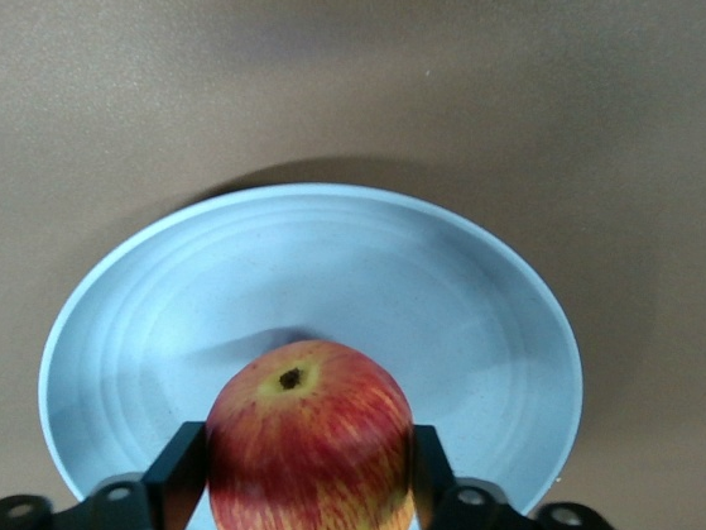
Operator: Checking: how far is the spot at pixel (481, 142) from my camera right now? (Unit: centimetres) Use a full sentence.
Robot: From the viewpoint of this photo, the spot at pixel (481, 142) is 16.0 cm away.
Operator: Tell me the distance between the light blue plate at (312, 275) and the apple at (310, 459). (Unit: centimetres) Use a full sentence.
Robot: Between the light blue plate at (312, 275) and the apple at (310, 459), the distance is 6.5 cm.
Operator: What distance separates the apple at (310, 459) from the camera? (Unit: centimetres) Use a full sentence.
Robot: From the lens, the apple at (310, 459) is about 12.6 cm away.
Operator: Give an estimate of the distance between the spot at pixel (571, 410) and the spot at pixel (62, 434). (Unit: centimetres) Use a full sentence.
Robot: The spot at pixel (571, 410) and the spot at pixel (62, 434) sit about 18.7 cm from each other.
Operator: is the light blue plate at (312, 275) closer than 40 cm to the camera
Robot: Yes.
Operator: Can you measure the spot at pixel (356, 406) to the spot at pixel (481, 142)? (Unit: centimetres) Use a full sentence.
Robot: The distance of the spot at pixel (356, 406) from the spot at pixel (481, 142) is about 9.2 cm.
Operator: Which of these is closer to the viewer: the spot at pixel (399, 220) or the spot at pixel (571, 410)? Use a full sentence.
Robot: Looking at the spot at pixel (399, 220) and the spot at pixel (571, 410), what sits nearer the lens is the spot at pixel (399, 220).
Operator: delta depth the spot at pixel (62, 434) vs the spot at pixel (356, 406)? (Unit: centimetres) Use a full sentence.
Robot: The depth offset of the spot at pixel (62, 434) relative to the spot at pixel (356, 406) is 3.3 cm.
